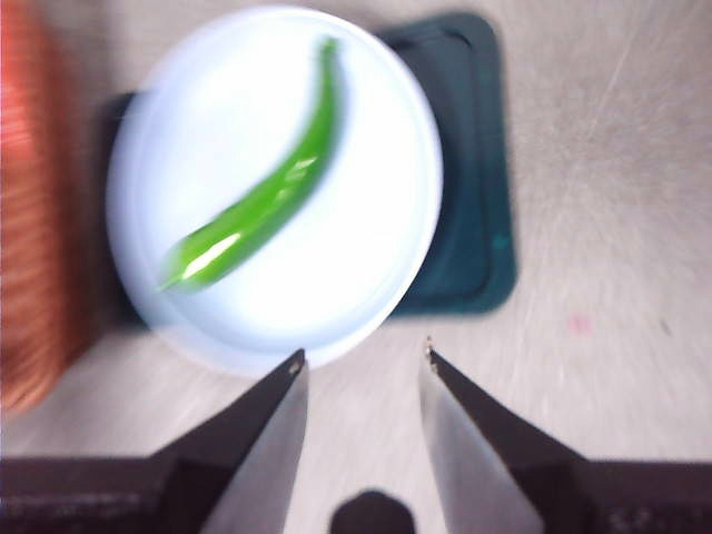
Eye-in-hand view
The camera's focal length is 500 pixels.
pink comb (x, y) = not in this picture
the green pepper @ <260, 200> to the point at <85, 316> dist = 16.4cm
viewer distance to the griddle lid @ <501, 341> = not found
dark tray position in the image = <473, 211>
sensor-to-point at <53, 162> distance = 31.6cm
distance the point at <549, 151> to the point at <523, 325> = 8.6cm
